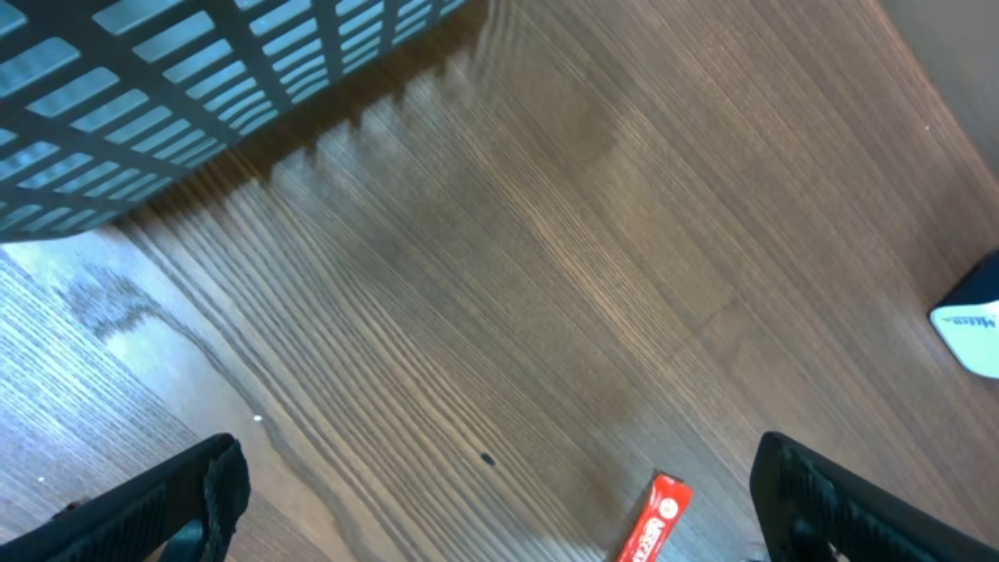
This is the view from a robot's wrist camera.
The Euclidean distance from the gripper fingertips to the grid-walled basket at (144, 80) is 186mm.
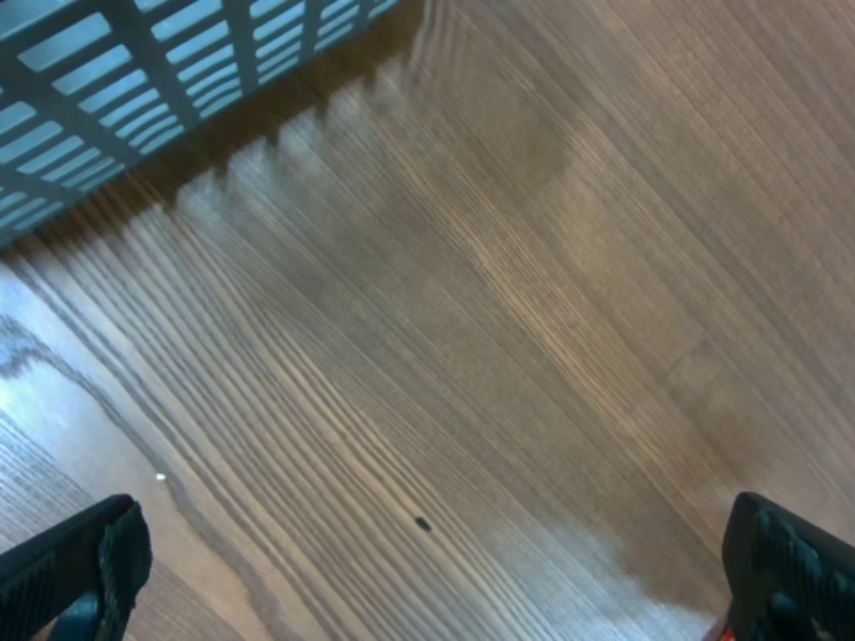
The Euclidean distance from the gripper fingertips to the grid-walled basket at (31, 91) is 186mm.
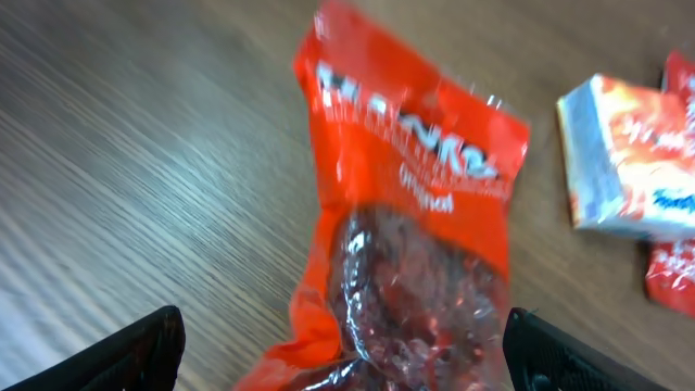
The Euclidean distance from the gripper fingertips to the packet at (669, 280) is 175mm.
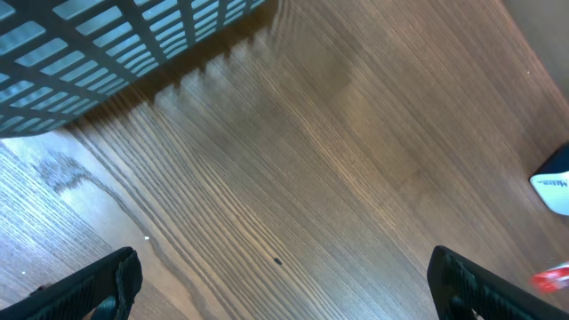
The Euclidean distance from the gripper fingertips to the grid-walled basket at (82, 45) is 186mm.
